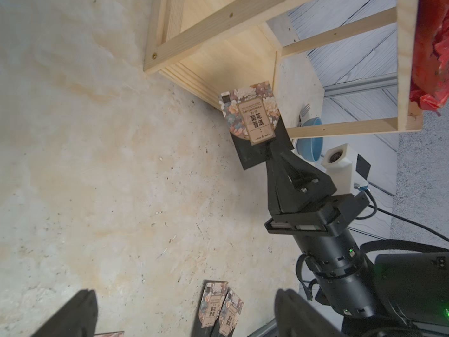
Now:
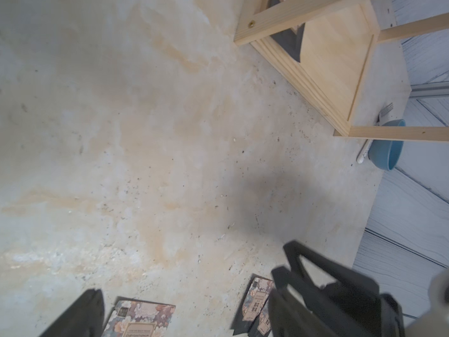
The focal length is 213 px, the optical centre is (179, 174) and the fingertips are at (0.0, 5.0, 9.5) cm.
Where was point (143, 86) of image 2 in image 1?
[49, 124]
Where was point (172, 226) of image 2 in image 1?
[106, 253]
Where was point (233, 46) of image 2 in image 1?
[143, 75]
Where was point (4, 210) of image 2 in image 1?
out of view
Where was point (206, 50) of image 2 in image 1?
[115, 82]
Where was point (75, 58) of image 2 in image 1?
out of view
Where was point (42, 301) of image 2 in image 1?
out of view
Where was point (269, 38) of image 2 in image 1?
[175, 66]
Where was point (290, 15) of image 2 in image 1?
[188, 45]
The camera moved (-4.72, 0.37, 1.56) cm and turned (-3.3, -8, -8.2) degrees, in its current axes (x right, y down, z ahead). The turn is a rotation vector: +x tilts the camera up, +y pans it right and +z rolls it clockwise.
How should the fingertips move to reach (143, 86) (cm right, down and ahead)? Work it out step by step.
In image 1: (49, 124)
Lens distortion: small
Without the rotation = (49, 124) rotated by (3.3, 8, 8.2) degrees = (94, 100)
Parallax in x = 94 - 143 = -49 px
Pixels from centre = 94 - 179 = -85 px
Depth = (focal length * move right - pixels from centre * move ahead) / parallax = (213 * (-4.72) - (-85) * 1.56) / (-49) = (-1005.36 - (-132.6)) / (-49) = -872.76 / (-49) = 17.8 cm
Right of the camera ~ -3.1 cm
Down from the camera ~ -6.9 cm
From the fingertips = (right, down, depth) - fingertips = (-3.1, -6.9, 17.8) - (0.0, 5.0, 9.5) = (-3.1, -11.9, 8.3) cm
Between the fingers? no
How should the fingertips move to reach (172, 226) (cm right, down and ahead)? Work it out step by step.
In image 1: (106, 253)
Lens distortion: small
Without the rotation = (106, 253) rotated by (3.3, 8, 8.2) degrees = (130, 228)
Parallax in x = 130 - 172 = -42 px
Pixels from centre = 130 - 179 = -49 px
Depth = (focal length * move right - pixels from centre * move ahead) / parallax = (213 * (-4.72) - (-49) * 1.56) / (-42) = (-1005.36 - (-76.44)) / (-42) = -928.92 / (-42) = 22.1 cm
Right of the camera ~ -0.8 cm
Down from the camera ~ 5.1 cm
From the fingertips = (right, down, depth) - fingertips = (-0.8, 5.1, 22.1) - (0.0, 5.0, 9.5) = (-0.8, 0.1, 12.6) cm
Between the fingers? no
